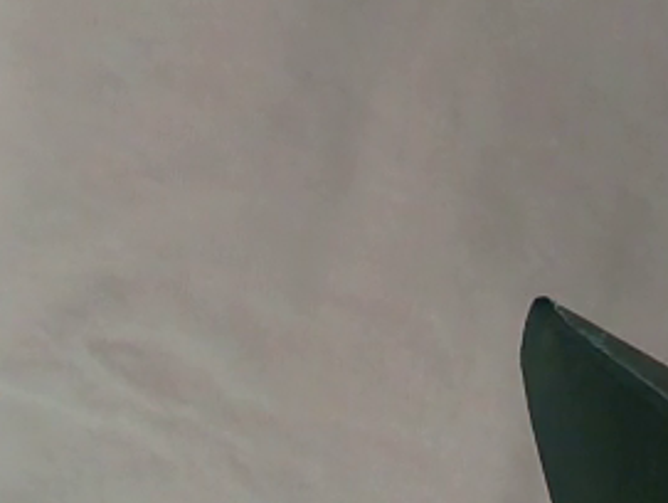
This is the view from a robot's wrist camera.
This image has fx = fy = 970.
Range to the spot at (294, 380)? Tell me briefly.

From where the picture was taken, the spot at (294, 380) is about 0.257 metres away.

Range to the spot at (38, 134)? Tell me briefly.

From where the picture was taken, the spot at (38, 134) is about 0.286 metres away.

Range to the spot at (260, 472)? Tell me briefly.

From where the picture was taken, the spot at (260, 472) is about 0.265 metres away.

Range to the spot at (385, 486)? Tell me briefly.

From where the picture was taken, the spot at (385, 486) is about 0.249 metres away.

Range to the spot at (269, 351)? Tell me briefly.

From where the picture was taken, the spot at (269, 351) is about 0.259 metres away.

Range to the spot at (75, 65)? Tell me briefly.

From where the picture was taken, the spot at (75, 65) is about 0.277 metres away.

